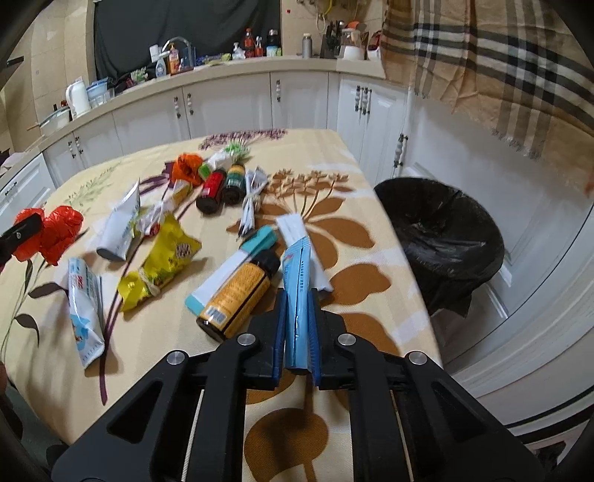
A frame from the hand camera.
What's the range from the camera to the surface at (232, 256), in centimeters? About 16.8 centimeters
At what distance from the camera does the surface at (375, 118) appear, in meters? About 0.751 meters
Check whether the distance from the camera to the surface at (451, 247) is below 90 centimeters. Yes
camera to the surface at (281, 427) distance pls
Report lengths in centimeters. About 9.1 centimeters
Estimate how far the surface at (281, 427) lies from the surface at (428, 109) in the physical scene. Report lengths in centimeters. About 69.3 centimeters
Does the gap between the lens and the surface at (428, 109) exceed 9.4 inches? Yes
